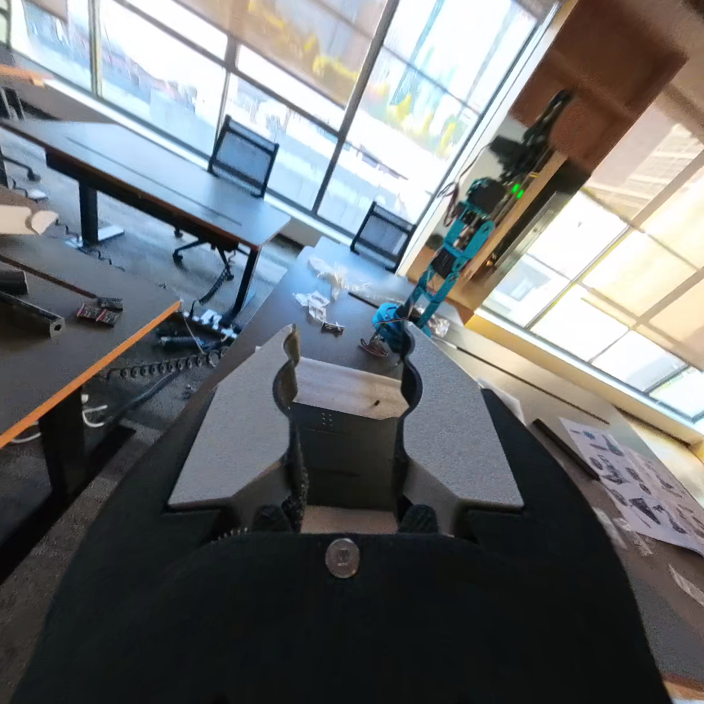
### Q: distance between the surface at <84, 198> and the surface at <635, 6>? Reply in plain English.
Straight-line distance, the surface at <84, 198> to the surface at <635, 6>: 13.2 feet.

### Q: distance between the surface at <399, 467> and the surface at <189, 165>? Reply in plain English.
Straight-line distance, the surface at <399, 467> to the surface at <189, 165>: 8.3 feet.

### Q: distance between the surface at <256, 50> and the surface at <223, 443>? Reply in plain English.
Straight-line distance, the surface at <256, 50> to the surface at <223, 443>: 13.3 feet.

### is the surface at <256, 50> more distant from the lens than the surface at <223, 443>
Yes

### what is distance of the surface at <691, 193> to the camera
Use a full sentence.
The z-distance from the camera to the surface at <691, 193> is 10.3 feet.

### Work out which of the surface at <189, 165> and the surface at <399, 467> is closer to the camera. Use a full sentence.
Measured from the camera, the closer of the surface at <189, 165> and the surface at <399, 467> is the surface at <399, 467>.

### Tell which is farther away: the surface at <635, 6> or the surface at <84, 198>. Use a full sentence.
Of the surface at <635, 6> and the surface at <84, 198>, the one farther from the camera is the surface at <635, 6>.

